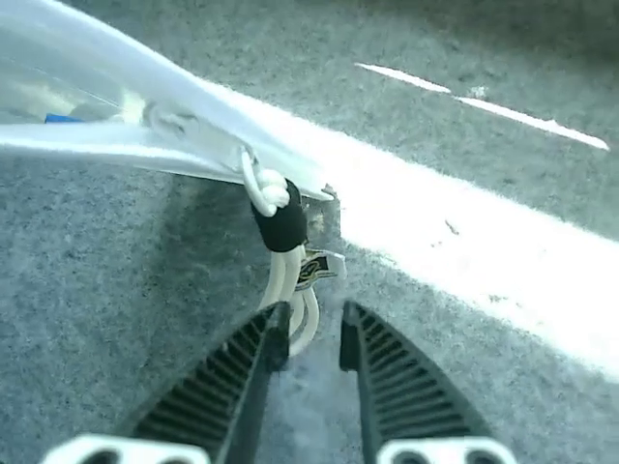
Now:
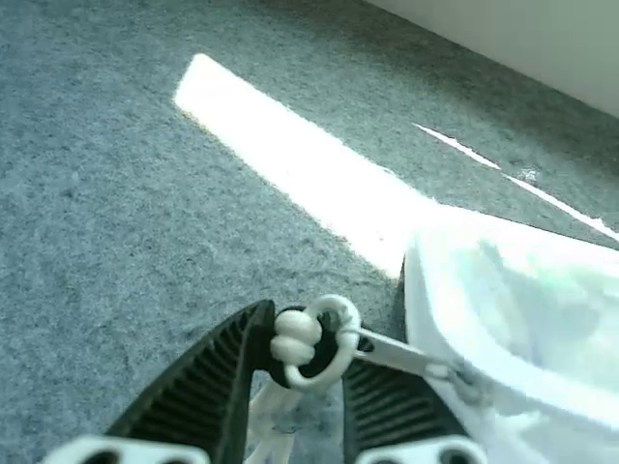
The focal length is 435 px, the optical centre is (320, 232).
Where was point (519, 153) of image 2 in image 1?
[467, 64]
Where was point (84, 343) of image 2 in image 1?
[137, 383]
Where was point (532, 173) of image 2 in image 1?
[481, 89]
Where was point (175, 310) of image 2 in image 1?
[196, 334]
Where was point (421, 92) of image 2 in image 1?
[358, 19]
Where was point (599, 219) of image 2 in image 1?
[552, 120]
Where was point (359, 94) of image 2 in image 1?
[295, 44]
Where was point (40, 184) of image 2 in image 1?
[42, 252]
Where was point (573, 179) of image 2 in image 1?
[523, 79]
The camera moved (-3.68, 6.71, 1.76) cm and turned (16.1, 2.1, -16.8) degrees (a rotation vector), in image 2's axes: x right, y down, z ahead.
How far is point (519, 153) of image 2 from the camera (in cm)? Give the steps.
Same point in image 1: (467, 64)
Lens distortion: small
Corrected for the turn = (467, 64) rotated by (-16.1, -2.1, 16.8) degrees = (465, 237)
Shift in y = 237 − 153 = 84 px
Pixels from centre = 237 − 232 = 5 px
Depth = (focal length × move down − pixels from centre × move ahead) ÷ shift = (435 × 6.71 − 5 × 1.76) ÷ 84 = (2918.85 − 8.8) ÷ 84 = 2910.05 ÷ 84 = 34.6 cm
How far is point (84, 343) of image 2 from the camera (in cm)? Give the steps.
Same point in image 1: (137, 383)
Lens distortion: small
Corrected for the turn = (137, 383) rotated by (-16.1, -2.1, 16.8) degrees = (31, 466)
Shift in y = 466 − 343 = 123 px
Pixels from centre = 466 − 232 = 234 px
Depth = (focal length × move down − pixels from centre × move ahead) ÷ shift = (435 × 6.71 − 234 × 1.76) ÷ 123 = (2918.85 − 411.84) ÷ 123 = 2507.01 ÷ 123 = 20.4 cm
